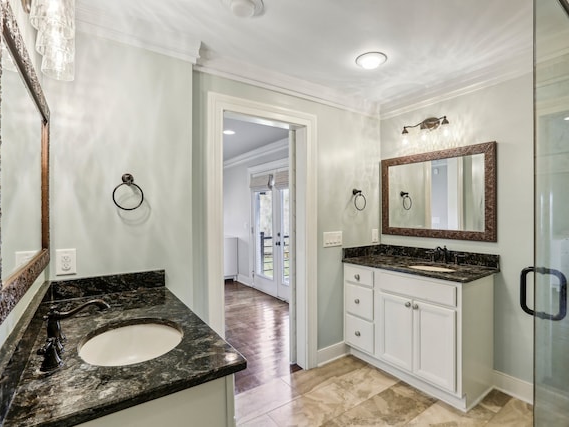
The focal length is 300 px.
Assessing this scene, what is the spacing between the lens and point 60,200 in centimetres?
159

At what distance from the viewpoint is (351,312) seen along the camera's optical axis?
2.71 m

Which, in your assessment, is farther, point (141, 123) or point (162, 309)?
point (141, 123)

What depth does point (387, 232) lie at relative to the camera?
2974 mm

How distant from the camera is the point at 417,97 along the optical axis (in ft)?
8.85

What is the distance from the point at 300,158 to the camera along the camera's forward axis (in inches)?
104

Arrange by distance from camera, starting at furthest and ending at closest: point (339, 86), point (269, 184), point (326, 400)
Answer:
point (269, 184) → point (339, 86) → point (326, 400)

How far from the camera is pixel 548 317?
1.45 meters

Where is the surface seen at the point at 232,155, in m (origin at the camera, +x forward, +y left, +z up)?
(5.58, 0.94, 1.06)

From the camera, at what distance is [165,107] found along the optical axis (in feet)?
6.06

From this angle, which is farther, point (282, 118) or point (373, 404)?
point (282, 118)

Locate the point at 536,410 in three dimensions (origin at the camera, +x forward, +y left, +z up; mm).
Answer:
(1381, -1188, -928)

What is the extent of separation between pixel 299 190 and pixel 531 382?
218 cm

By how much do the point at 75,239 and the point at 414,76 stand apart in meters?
2.59

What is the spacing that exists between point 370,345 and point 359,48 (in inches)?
90.0

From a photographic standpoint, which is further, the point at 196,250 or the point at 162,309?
the point at 196,250

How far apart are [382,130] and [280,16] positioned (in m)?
1.75

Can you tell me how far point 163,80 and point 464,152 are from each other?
2.26 meters

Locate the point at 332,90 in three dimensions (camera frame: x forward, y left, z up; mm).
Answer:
(2670, -429, 1087)

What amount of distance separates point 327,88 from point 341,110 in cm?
27

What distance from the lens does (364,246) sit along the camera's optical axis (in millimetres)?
2926

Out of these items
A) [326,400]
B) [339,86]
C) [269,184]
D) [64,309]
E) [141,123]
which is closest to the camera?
[64,309]

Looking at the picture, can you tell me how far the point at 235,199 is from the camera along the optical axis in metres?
6.02
